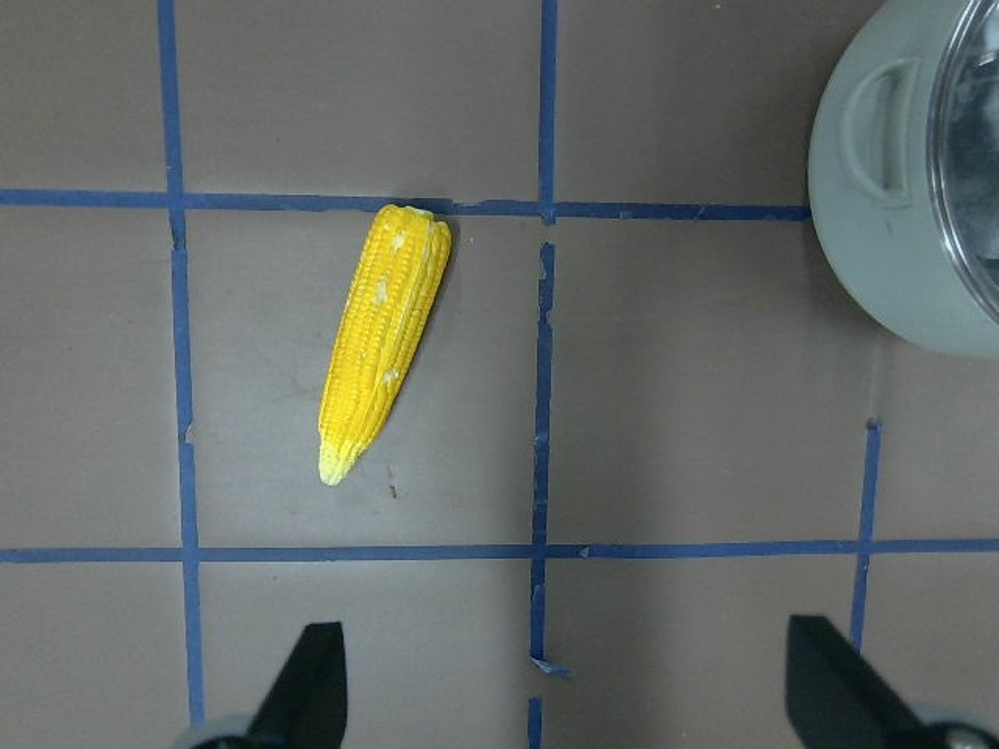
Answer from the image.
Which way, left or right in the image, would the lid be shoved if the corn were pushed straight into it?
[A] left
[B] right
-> B
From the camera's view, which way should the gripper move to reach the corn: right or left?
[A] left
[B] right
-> A
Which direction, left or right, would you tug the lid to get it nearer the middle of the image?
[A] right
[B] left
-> B
